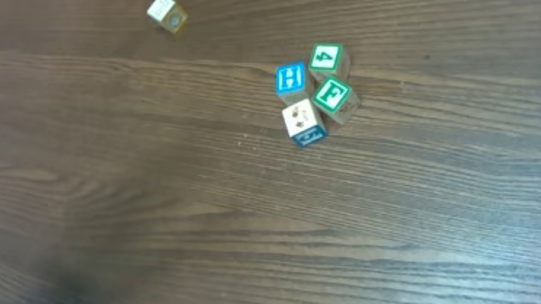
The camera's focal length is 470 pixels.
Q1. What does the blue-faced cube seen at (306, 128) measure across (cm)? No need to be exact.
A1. 3 centimetres

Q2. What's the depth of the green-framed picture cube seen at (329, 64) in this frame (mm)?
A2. 454 millimetres

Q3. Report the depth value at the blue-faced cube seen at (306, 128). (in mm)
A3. 442 millimetres

